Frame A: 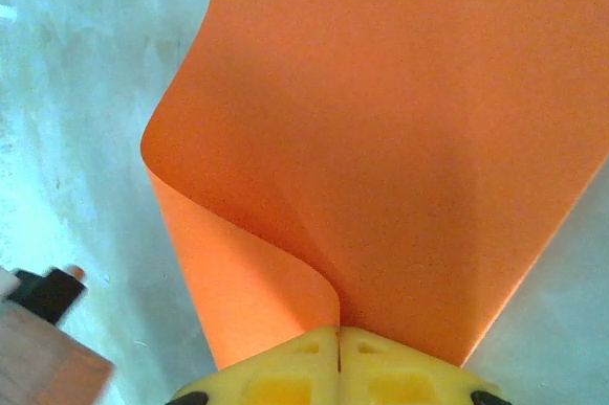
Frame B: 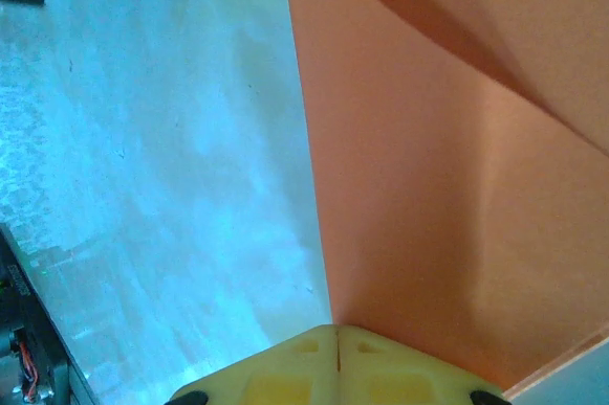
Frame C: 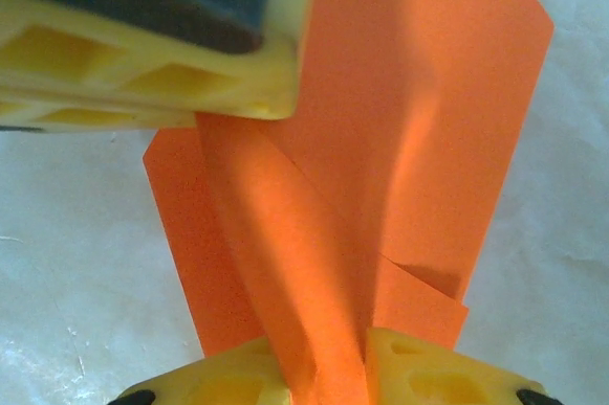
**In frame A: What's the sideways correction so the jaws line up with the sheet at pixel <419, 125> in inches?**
right 0.6 inches

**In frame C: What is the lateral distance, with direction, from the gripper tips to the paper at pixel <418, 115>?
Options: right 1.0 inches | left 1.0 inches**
right 1.0 inches

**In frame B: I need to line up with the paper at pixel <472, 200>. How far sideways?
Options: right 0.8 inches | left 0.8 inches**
right 0.8 inches

